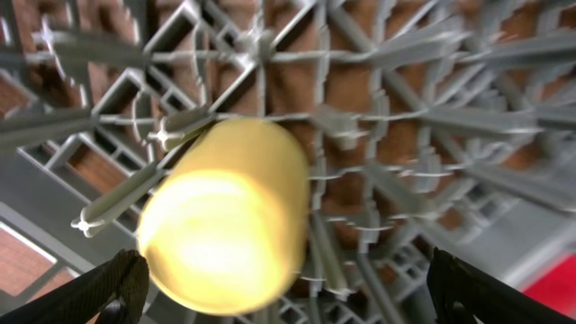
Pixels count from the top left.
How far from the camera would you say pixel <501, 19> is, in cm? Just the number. 17.9
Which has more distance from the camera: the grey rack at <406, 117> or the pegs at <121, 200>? grey rack
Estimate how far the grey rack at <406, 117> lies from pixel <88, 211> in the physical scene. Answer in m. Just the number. 0.189
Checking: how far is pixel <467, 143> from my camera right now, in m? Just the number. 0.207
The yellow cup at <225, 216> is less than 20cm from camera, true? Yes.
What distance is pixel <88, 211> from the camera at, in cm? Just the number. 12.2
